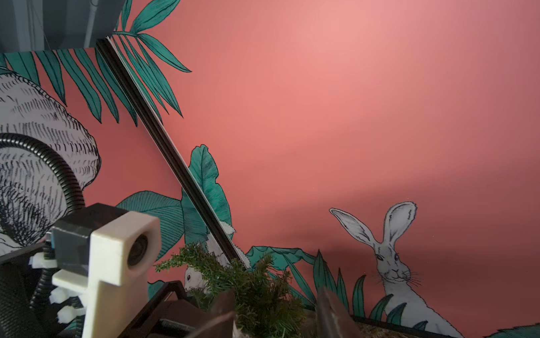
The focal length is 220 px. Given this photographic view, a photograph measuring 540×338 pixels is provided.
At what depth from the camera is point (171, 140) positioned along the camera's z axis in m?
0.75

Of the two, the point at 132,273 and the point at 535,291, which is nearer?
the point at 132,273

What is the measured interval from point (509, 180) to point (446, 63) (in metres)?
0.17

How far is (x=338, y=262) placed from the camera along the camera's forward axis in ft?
1.81

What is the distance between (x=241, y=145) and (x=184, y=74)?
22.7cm

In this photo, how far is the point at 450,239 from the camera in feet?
1.24

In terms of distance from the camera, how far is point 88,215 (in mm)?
129

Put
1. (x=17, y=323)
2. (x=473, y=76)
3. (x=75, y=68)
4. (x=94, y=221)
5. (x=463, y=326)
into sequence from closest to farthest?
(x=94, y=221) → (x=17, y=323) → (x=473, y=76) → (x=463, y=326) → (x=75, y=68)

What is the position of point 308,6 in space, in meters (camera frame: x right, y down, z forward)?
(0.062, -0.240, 0.360)

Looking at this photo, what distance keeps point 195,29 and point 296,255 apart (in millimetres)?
587

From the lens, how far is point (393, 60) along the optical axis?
1.065 feet

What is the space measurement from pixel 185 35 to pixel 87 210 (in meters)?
0.51

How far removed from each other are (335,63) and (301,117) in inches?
4.43

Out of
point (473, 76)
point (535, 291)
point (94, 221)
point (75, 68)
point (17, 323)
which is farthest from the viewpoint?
point (75, 68)

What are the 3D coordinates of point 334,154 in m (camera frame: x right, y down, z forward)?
(0.127, -0.025, 0.440)

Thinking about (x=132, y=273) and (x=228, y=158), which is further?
(x=228, y=158)

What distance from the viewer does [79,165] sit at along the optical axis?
1.912 feet

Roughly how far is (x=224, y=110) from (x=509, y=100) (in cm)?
50.0

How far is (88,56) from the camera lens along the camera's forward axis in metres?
0.66

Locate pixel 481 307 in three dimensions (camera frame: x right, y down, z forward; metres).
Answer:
(0.379, 0.231, 0.392)

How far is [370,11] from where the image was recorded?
31.8 cm

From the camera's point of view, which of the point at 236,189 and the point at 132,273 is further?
the point at 236,189

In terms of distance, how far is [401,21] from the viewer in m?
0.30
